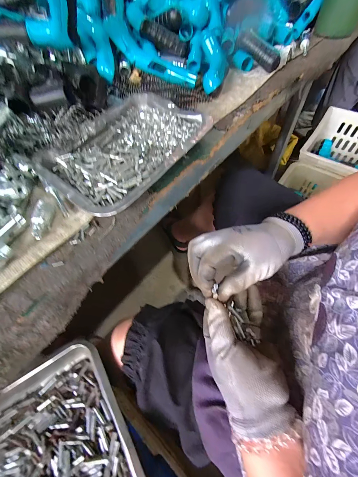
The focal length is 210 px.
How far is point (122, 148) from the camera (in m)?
0.329
